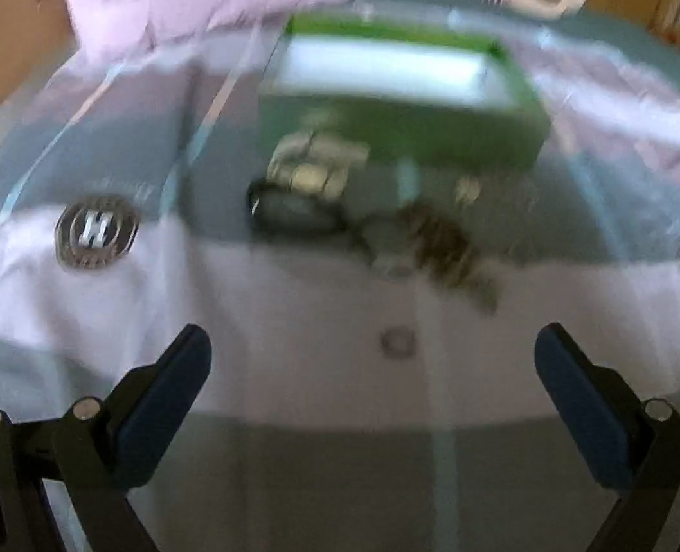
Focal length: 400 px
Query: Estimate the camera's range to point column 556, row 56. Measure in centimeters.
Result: 59.8 centimeters.
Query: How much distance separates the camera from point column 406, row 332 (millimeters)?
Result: 253 millimeters.
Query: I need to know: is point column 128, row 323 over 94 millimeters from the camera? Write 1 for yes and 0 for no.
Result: 1
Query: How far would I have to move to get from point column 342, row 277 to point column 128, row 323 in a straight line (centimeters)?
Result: 15.1 centimeters.
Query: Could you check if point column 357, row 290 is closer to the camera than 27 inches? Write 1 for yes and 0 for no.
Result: 1
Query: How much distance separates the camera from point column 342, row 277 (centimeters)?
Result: 27.5 centimeters.
